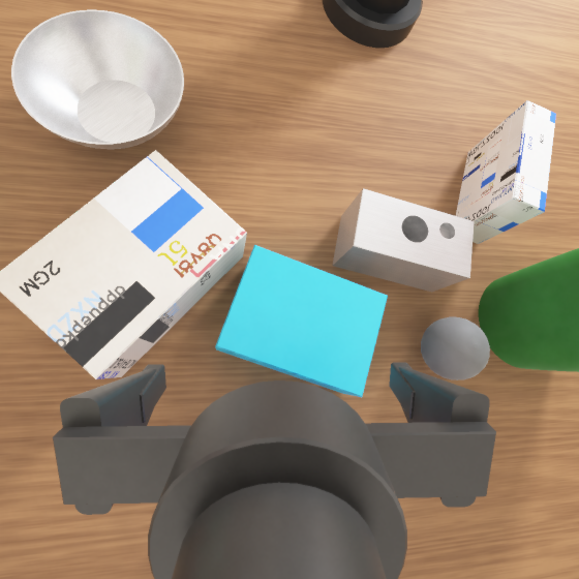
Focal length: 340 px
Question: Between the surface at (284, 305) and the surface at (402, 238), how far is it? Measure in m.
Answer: 0.089

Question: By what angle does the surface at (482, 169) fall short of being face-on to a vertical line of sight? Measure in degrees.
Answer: 90

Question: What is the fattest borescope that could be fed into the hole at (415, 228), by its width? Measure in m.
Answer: 0.019

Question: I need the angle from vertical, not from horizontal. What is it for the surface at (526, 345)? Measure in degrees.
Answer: 2

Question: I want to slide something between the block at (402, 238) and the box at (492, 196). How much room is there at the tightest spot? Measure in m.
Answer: 0.017

